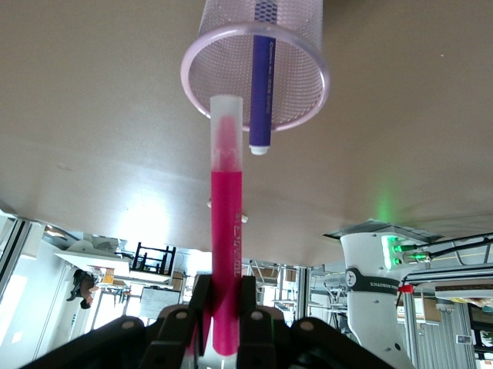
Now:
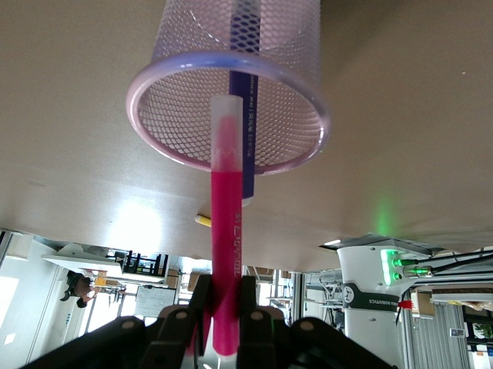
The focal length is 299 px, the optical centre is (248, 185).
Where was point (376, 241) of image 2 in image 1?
[377, 229]
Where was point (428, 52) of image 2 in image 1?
[412, 36]
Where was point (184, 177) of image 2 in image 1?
[201, 160]
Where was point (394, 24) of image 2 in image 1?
[382, 12]
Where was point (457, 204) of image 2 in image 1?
[450, 185]
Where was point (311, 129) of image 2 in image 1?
[316, 88]
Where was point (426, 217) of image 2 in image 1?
[423, 200]
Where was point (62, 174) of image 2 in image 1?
[89, 158]
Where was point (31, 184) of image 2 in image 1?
[59, 169]
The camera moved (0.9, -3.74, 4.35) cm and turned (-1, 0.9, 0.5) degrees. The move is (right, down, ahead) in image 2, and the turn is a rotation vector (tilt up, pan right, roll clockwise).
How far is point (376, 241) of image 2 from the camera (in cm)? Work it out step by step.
Same point in image 1: (377, 229)
Lens distortion: small
With the camera's turn undone = (377, 229) rotated by (1, -0.9, -0.5) degrees = (372, 222)
Disparity in y = 222 - 241 = -19 px
Pixels from centre = 222 - 185 = 37 px
Depth = (focal length * move down - pixels from centre * move ahead) / disparity = (299 * (-3.74) - 37 * 4.35) / (-19) = (-1118.26 - 160.95) / (-19) = -1279.21 / (-19) = 67.3 cm
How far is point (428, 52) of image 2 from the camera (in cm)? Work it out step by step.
Same point in image 1: (412, 36)
Lens distortion: small
With the camera's turn undone = (412, 36) rotated by (1, -0.9, -0.5) degrees = (406, 29)
Disparity in y = 29 - 52 = -23 px
Pixels from centre = 29 - 185 = -156 px
Depth = (focal length * move down - pixels from centre * move ahead) / disparity = (299 * (-3.74) - (-156) * 4.35) / (-23) = (-1118.26 - (-678.6)) / (-23) = -439.66 / (-23) = 19.1 cm
